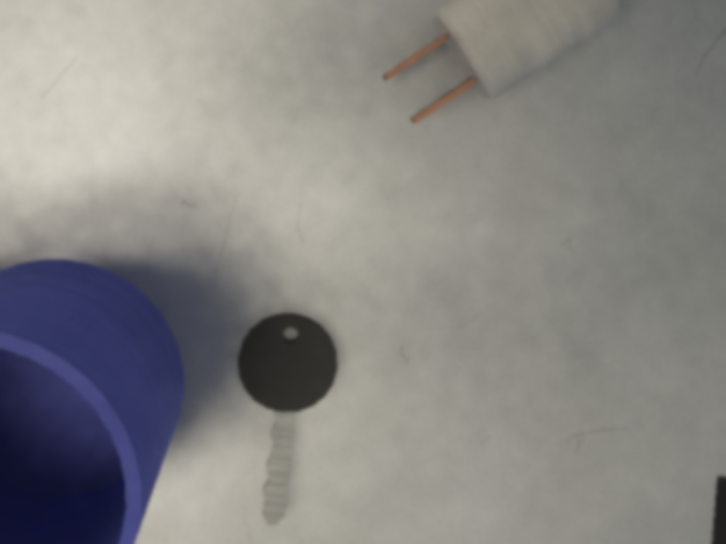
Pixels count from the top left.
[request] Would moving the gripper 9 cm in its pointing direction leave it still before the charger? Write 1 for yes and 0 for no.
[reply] 1
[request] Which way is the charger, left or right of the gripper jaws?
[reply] right
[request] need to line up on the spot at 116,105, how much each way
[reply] left by 5.5 cm; up by 4.4 cm
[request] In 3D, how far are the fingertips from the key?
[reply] 15.0 cm
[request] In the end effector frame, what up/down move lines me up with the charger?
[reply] up by 6.6 cm
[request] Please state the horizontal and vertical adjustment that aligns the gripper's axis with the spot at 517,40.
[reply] right by 4.4 cm; up by 6.0 cm
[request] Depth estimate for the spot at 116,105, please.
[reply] 27.3 cm
